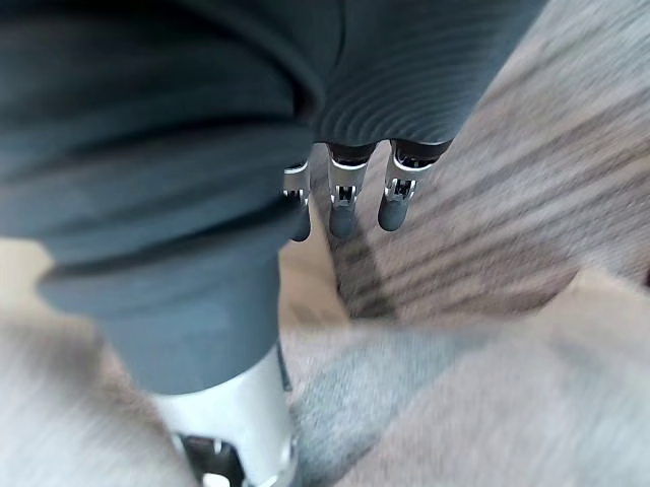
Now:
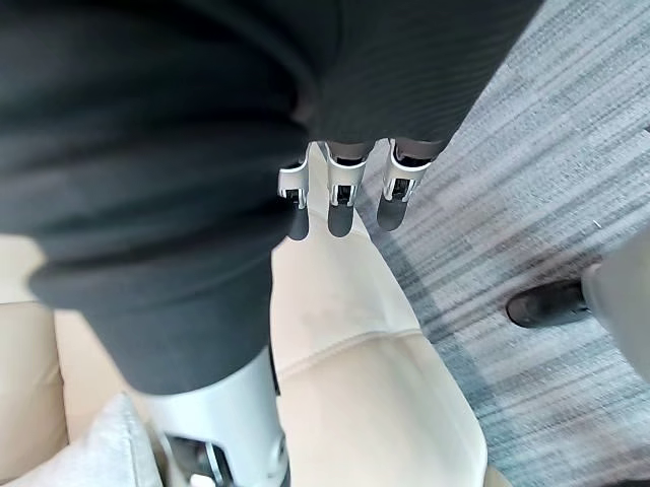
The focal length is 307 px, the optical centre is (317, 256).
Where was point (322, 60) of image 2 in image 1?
on the gripper
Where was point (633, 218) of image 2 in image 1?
out of view
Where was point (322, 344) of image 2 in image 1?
out of view
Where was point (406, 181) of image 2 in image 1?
on the gripper
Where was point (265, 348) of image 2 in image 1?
on the gripper
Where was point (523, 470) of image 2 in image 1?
out of view
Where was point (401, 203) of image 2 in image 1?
on the gripper
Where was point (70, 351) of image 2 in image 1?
out of view
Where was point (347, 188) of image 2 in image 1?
on the gripper
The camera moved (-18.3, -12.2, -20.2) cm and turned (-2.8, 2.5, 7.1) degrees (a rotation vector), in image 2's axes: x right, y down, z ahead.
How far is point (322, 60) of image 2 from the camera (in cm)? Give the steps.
In image 1: it moves with the camera, so can't triangulate
Estimated depth: about 5.6 cm
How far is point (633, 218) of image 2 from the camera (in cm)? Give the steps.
In image 1: out of view, so can't triangulate
Estimated depth: about 46.1 cm
